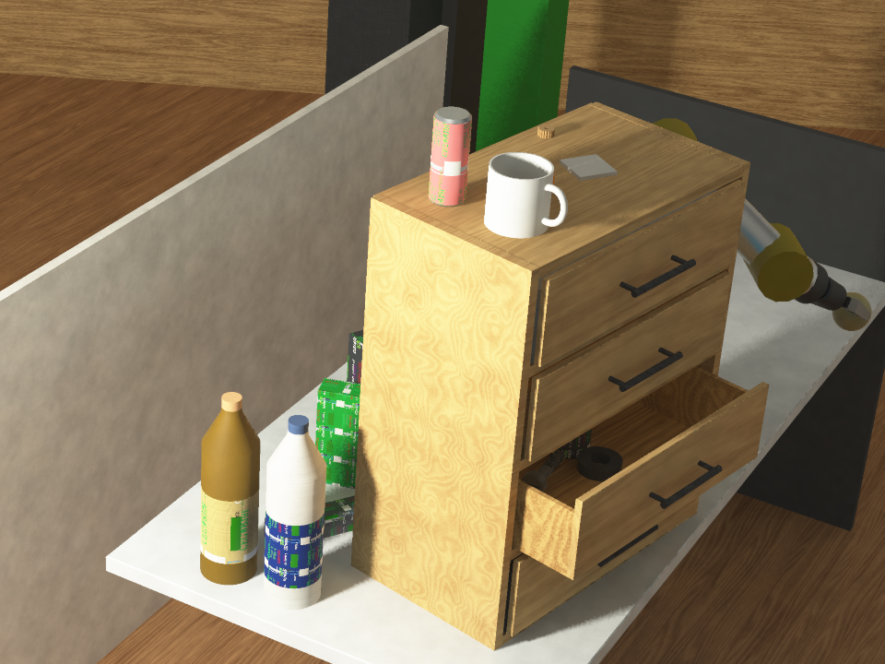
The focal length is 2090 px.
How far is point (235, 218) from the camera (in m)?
3.927
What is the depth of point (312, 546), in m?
3.112
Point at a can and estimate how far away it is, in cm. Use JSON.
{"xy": [450, 156], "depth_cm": 289.7}
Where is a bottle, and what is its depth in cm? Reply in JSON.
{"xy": [230, 496], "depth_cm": 312.0}
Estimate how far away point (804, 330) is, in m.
4.023
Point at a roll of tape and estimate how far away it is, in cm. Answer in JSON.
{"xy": [600, 457], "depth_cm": 323.8}
